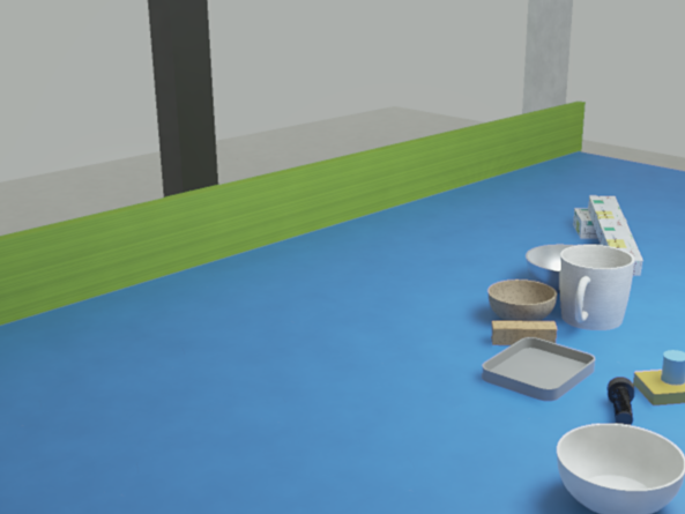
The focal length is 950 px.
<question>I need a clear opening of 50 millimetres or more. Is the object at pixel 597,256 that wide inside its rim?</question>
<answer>yes</answer>
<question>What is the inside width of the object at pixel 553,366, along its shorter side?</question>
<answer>98 millimetres</answer>
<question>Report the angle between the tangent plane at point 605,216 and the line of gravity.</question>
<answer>80 degrees</answer>
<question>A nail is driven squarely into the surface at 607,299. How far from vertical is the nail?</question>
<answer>85 degrees</answer>
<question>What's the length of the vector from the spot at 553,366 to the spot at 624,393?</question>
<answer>130 millimetres</answer>
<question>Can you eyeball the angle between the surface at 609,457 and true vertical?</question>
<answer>38 degrees</answer>
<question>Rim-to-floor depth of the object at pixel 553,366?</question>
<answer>14 millimetres</answer>
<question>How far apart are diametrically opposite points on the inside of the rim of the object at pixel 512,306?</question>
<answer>89 millimetres</answer>
